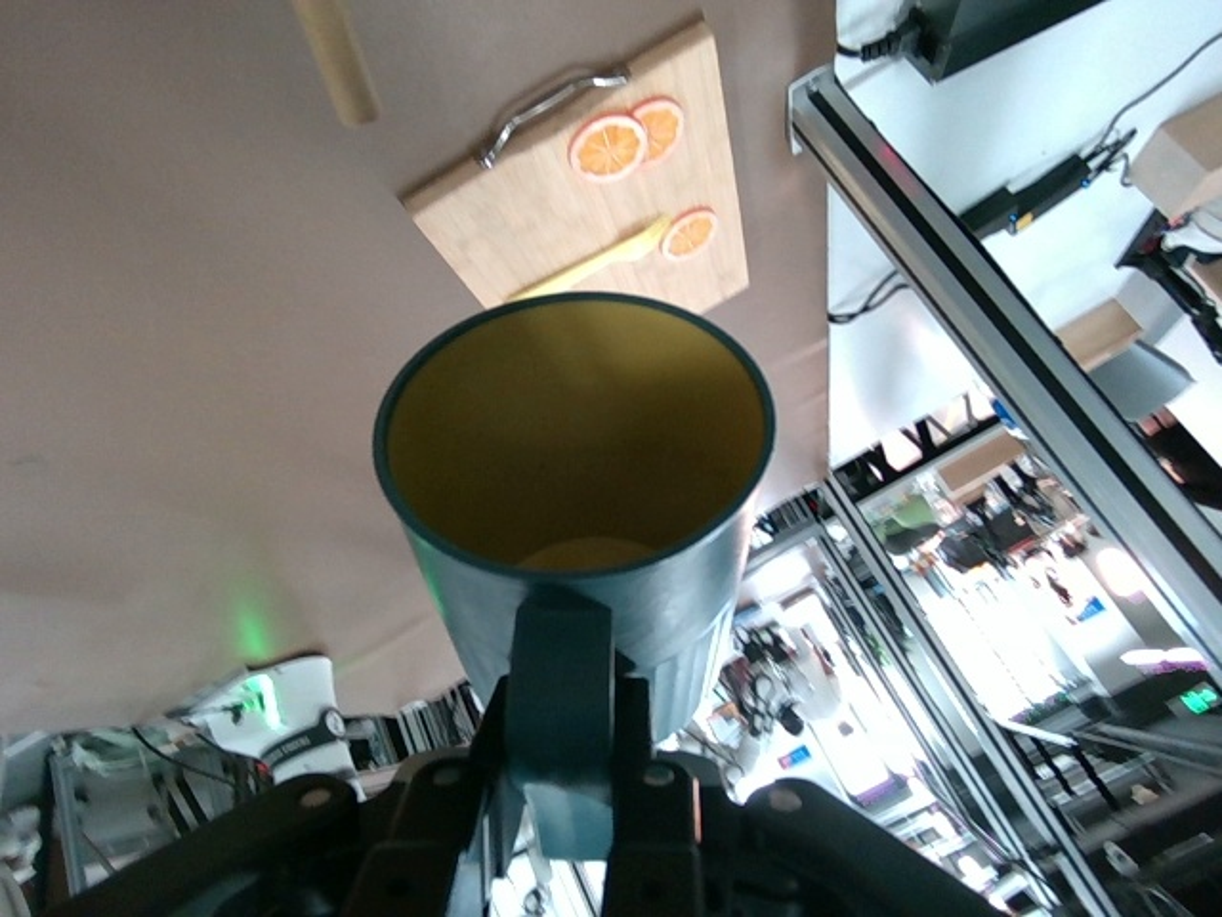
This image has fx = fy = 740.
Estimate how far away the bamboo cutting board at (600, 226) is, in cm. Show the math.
Actual size ≈ 23.6 cm
Endpoints: (479, 299), (729, 149)
Size in the image = sqrt((729 - 479)^2 + (299 - 149)^2) = 292 px
Distance = focal length * actual size / size in the image = 740 * 23.6 / 292 = 59.8 cm
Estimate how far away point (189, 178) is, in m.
0.43
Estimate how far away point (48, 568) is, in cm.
68.0
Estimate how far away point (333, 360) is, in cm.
61.6
